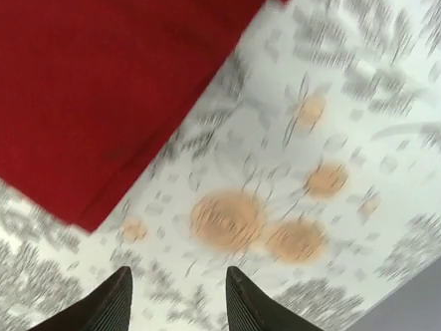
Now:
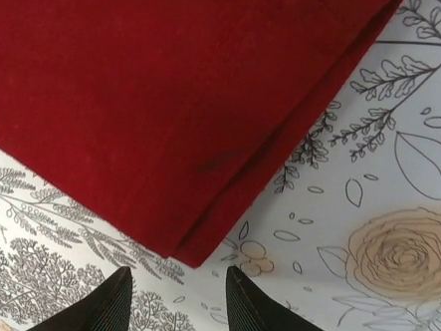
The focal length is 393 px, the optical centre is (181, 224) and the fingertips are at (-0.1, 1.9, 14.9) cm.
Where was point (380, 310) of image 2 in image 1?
[211, 261]
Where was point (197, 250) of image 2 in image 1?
[92, 222]
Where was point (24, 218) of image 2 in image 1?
out of view
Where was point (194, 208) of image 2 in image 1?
[96, 188]
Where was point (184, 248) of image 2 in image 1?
[82, 221]
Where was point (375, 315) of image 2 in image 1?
[208, 265]
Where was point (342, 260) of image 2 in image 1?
[188, 226]
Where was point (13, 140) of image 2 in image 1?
out of view
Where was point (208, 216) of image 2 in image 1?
[105, 194]
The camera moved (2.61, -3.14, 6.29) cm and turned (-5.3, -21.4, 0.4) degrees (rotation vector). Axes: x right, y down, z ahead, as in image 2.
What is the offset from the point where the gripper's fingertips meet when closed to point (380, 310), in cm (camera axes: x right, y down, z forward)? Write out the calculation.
Match in image 1: (211, 261)
Lens distortion: small
With the camera's turn undone = (211, 261) rotated by (5.3, 21.4, -0.4) degrees = (370, 225)
Parallax in y = 225 - 310 = -85 px
Pixels from centre = 225 - 224 = 1 px
Depth = (focal length × move down - pixels from centre × move ahead) / parallax = (393 × (-3.14) - 1 × 6.29) / (-85) = (-1234.02 - 6.29) / (-85) = -1240.31 / (-85) = 14.6 cm
Right of the camera = (x - centre x) × depth / focal length = (380 - 181) × 14.6 / 393 = 7.4 cm
Down from the camera = (y - centre y) × depth / focal length = (310 - 224) × 14.6 / 393 = 3.2 cm
Offset = (right, down, depth) - fingertips = (7.4, 3.2, 14.6) - (-0.1, 1.9, 14.9) = (7.5, 1.3, -0.3) cm
Between the fingers? no
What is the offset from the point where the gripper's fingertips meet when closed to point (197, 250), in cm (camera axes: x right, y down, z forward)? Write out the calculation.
Match in image 1: (92, 222)
Lens distortion: small
With the camera's turn undone = (92, 222) rotated by (5.3, 21.4, -0.4) degrees = (241, 185)
Parallax in y = 185 - 250 = -65 px
Pixels from centre = 185 - 224 = -39 px
Depth = (focal length × move down - pixels from centre × move ahead) / parallax = (393 × (-3.14) - (-39) × 6.29) / (-65) = (-1234.02 - (-245.31)) / (-65) = -988.71 / (-65) = 15.2 cm
Right of the camera = (x - centre x) × depth / focal length = (197 - 181) × 15.2 / 393 = 0.6 cm
Down from the camera = (y - centre y) × depth / focal length = (250 - 224) × 15.2 / 393 = 1.0 cm
Offset = (right, down, depth) - fingertips = (0.6, 1.0, 15.2) - (-0.1, 1.9, 14.9) = (0.7, -0.9, 0.3) cm
Between the fingers? maybe
